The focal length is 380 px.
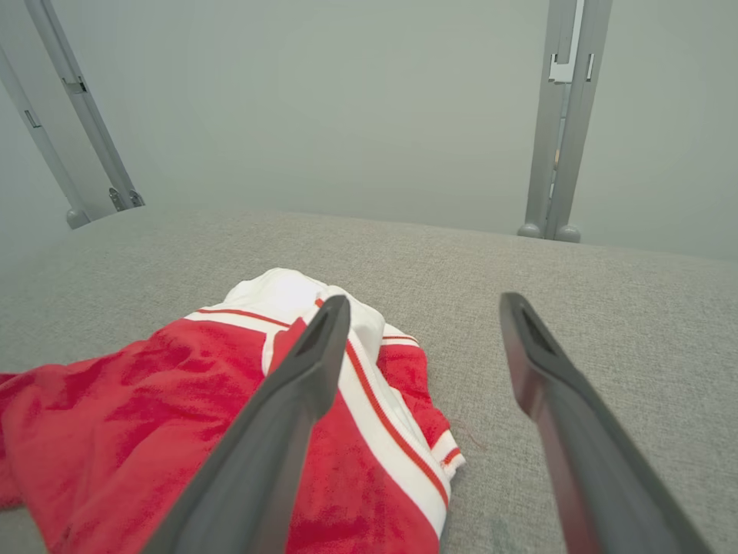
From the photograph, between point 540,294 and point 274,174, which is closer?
point 540,294

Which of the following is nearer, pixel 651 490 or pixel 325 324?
pixel 651 490

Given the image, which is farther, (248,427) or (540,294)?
(540,294)

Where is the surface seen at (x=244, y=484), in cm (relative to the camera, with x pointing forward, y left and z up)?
(6.2, 1.9, -3.3)

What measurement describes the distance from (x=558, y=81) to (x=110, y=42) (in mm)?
866

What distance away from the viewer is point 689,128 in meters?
0.47

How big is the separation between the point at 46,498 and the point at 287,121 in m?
0.67

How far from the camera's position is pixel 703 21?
40.9 centimetres

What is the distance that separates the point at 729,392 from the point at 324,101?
679 mm

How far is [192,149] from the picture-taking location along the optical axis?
873 mm

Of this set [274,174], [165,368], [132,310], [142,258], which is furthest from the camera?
[274,174]

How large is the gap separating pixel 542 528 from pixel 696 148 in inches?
23.15

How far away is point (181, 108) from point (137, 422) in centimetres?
79.1

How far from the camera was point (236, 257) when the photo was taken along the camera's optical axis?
38.9cm

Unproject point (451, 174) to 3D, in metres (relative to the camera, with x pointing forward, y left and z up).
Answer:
(0.657, -0.146, 0.181)

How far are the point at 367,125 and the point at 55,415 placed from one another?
58.8 centimetres

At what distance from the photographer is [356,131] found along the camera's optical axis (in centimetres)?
68.6

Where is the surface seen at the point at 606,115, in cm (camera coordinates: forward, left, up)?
(51.1, -34.6, 23.6)

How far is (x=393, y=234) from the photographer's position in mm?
413

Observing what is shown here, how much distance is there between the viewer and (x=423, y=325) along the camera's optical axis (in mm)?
270

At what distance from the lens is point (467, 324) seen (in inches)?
10.41

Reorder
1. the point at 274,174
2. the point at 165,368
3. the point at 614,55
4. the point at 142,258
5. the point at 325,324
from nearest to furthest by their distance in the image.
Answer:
1. the point at 325,324
2. the point at 165,368
3. the point at 142,258
4. the point at 614,55
5. the point at 274,174

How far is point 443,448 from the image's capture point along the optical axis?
0.18 m
